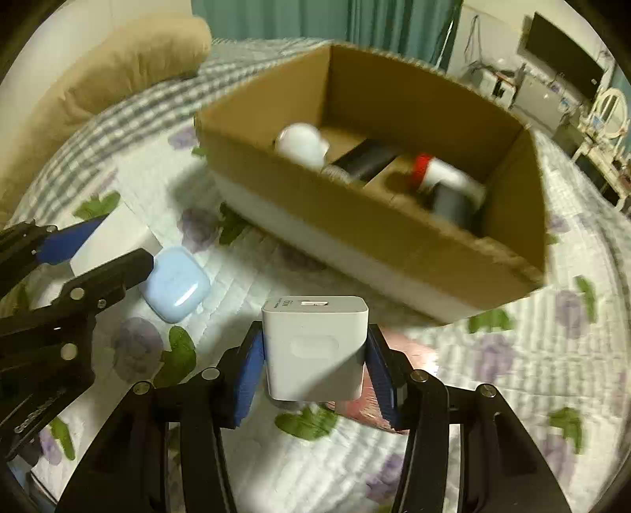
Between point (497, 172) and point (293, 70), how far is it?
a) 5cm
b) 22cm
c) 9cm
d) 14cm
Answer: b)
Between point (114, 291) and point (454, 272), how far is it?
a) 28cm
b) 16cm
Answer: b)
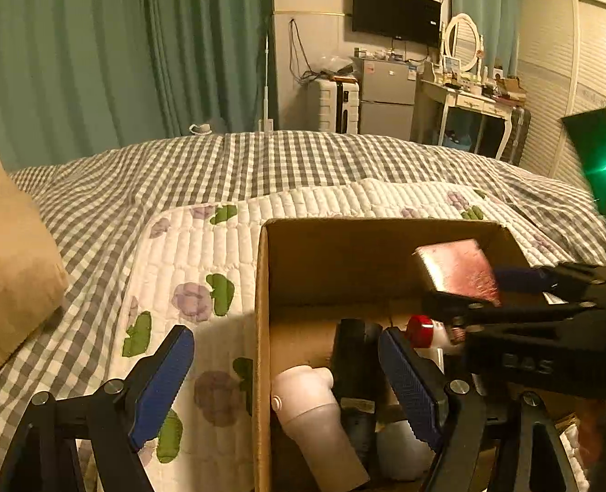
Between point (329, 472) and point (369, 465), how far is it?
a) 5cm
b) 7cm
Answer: a)
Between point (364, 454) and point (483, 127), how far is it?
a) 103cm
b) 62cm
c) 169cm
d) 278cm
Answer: d)
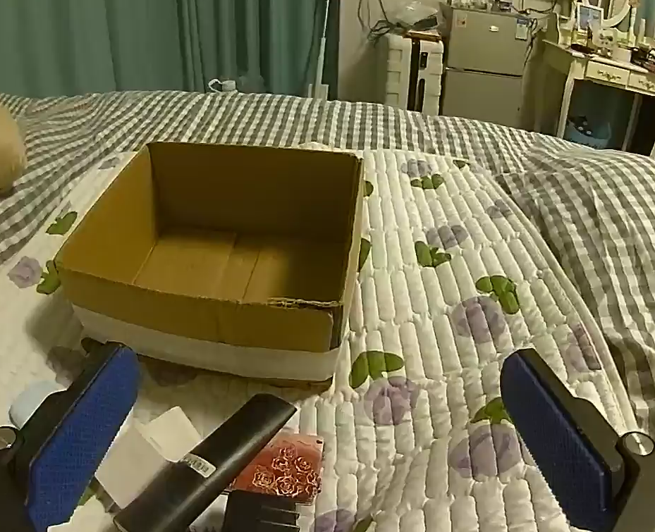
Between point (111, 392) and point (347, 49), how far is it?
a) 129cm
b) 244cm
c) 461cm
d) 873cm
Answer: b)
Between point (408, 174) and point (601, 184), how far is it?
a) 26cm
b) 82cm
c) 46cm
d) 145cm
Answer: a)
